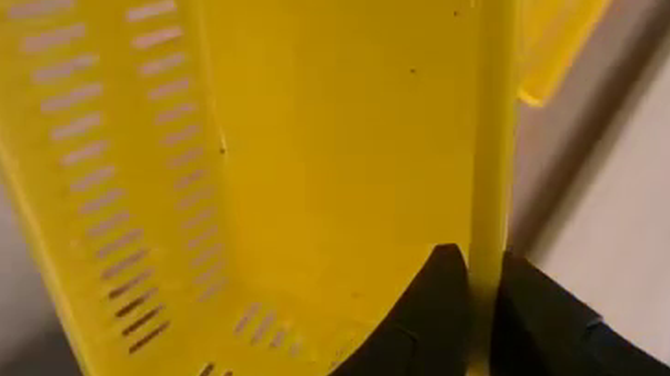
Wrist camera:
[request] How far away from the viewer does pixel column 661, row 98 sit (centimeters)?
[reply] about 35.1 centimeters
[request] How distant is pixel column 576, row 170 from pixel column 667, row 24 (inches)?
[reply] about 4.9 inches
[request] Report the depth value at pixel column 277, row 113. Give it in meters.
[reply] about 0.171 meters
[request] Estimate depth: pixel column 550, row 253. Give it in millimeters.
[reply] about 352 millimeters
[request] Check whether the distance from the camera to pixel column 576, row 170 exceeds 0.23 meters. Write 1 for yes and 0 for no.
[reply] 1
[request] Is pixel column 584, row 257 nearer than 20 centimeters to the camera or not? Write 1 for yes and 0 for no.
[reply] 0
